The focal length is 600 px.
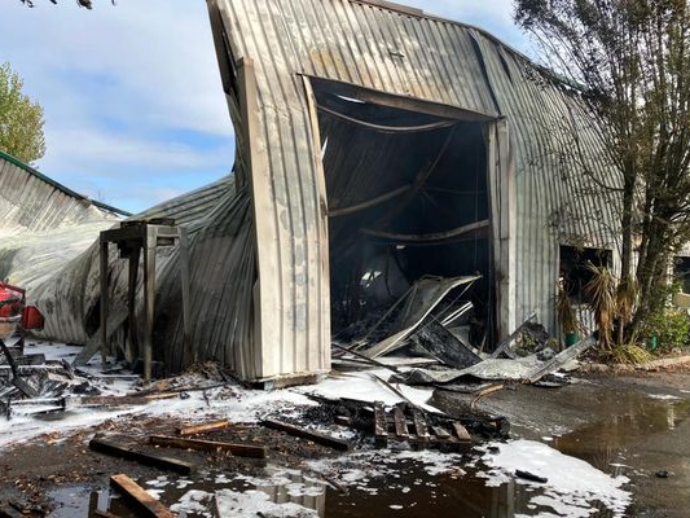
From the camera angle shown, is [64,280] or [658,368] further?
[64,280]

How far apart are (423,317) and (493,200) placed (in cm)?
271

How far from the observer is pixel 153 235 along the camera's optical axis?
28.6 feet

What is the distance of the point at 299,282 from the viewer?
8533 millimetres

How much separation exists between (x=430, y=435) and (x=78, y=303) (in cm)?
969

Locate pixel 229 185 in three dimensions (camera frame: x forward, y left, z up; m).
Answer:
(12.69, 2.46, 1.56)

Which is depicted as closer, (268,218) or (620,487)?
(620,487)

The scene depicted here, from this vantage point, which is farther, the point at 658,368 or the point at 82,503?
the point at 658,368

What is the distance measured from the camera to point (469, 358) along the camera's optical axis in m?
10.9

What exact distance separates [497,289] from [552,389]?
113 inches

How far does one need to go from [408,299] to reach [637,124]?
225 inches

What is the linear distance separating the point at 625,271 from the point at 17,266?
16.6 meters

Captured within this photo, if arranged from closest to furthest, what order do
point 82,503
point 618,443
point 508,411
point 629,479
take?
point 82,503
point 629,479
point 618,443
point 508,411

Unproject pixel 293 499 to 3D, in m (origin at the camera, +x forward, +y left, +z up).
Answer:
(4.34, 0.38, -1.75)

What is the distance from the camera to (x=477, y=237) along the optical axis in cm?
1310

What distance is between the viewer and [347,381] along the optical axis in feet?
28.7

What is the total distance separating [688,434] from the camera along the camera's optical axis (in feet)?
22.2

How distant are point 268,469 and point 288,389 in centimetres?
311

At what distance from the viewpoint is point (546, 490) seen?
4.69 metres

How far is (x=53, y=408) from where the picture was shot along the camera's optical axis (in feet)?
22.9

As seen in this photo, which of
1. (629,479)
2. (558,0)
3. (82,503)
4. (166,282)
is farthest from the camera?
(558,0)

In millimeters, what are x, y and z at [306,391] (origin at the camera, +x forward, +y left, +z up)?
(7978, 521, -1777)

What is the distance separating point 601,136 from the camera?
522 inches
